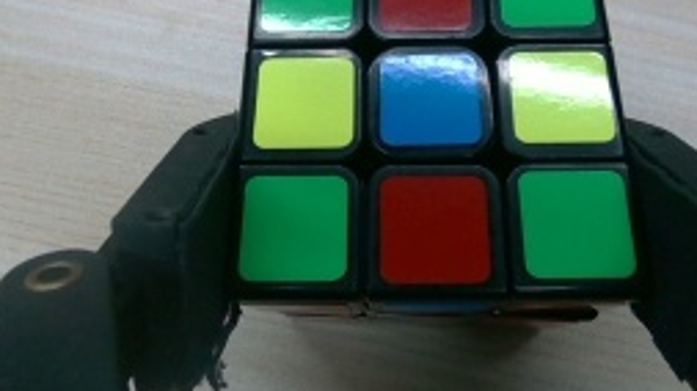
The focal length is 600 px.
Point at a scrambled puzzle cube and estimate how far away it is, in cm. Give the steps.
Location: (433, 202)
Endpoints: (241, 134), (621, 127)
Span in pixels = √((621 - 241)² + (134 - 127)²) = 380 px
Real span ≈ 5.5 cm
Depth = focal length · real span / span in pixels = 600 · 5.5 / 380 = 8.7 cm
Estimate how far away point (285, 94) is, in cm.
8.8
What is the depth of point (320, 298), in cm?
7.8
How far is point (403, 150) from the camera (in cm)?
8.4
